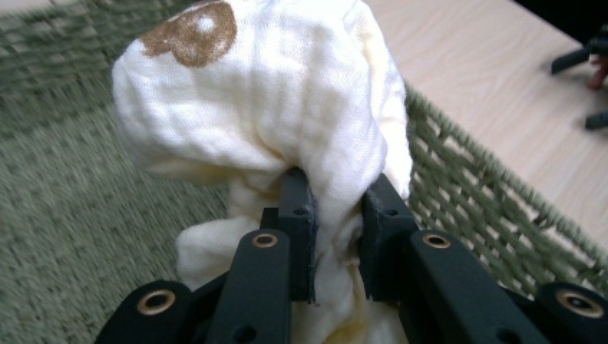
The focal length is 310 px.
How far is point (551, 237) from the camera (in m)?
0.131
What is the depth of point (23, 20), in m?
0.211
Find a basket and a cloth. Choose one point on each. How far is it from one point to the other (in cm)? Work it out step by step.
Basket: at (93, 217), depth ≈ 21.1 cm
Cloth: at (260, 89), depth ≈ 8.7 cm
Gap in the image plane ≈ 14.2 cm
Depth gap = 21.1 − 8.7 = 12.4 cm
Distance = √(gap in the image plane² + depth gap²) = √(14.2² + 12.4²) = 18.9 cm
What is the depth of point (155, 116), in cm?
8.6
